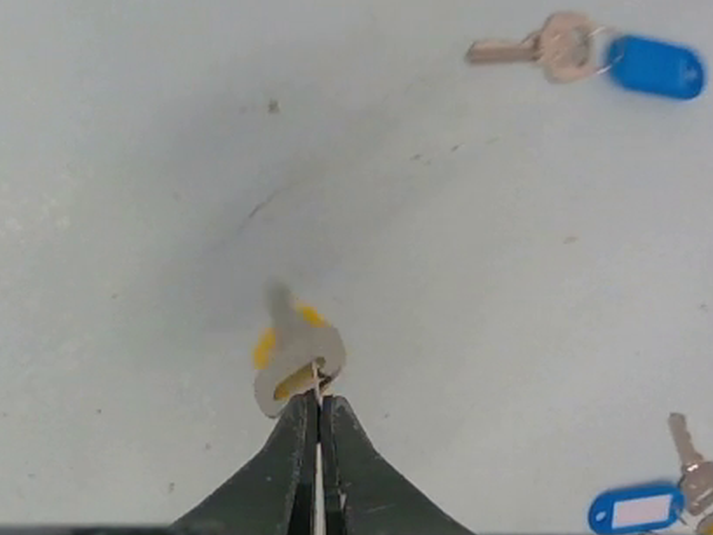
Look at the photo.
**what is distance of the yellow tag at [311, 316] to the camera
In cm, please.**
25.8

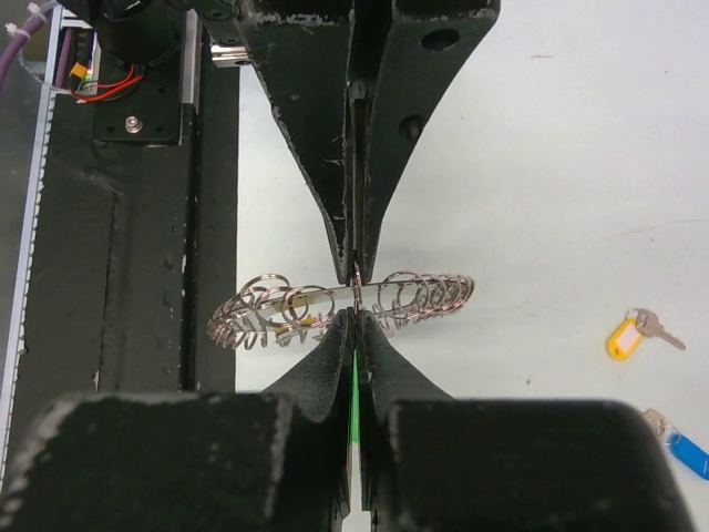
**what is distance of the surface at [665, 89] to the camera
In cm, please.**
46.8

